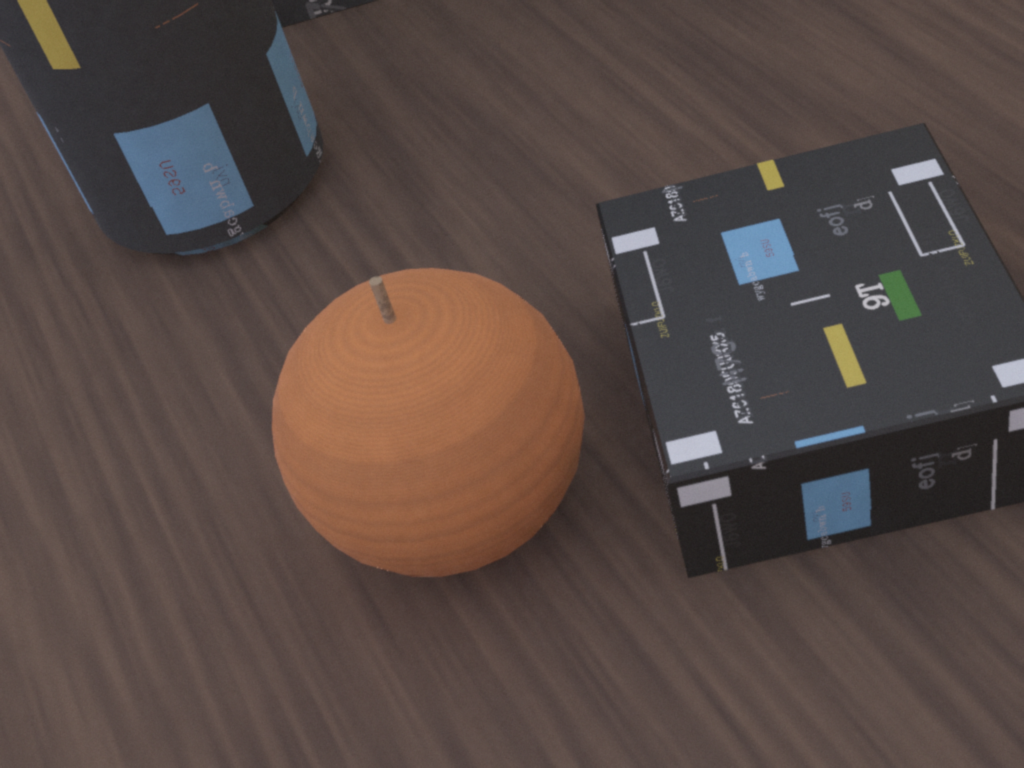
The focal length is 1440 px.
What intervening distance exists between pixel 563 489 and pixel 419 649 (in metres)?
0.04

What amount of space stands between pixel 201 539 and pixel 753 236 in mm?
141

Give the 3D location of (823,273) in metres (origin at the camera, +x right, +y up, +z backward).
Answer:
(0.065, 0.023, -0.298)

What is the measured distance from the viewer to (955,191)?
30.7cm

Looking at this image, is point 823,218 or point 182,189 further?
point 182,189

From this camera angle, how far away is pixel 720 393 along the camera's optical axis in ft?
0.92

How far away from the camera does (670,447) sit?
27.4cm

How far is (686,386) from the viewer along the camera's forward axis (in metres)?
0.28

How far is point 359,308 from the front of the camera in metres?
0.28

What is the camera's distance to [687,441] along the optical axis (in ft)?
0.90

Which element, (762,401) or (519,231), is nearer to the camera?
(762,401)

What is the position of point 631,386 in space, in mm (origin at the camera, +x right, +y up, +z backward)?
(28, -1, -332)

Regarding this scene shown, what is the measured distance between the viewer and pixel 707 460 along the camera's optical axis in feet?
0.89

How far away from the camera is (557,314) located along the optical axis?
0.35 m

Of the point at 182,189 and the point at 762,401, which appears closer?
the point at 762,401

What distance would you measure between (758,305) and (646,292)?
0.080 ft

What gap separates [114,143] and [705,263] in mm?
160
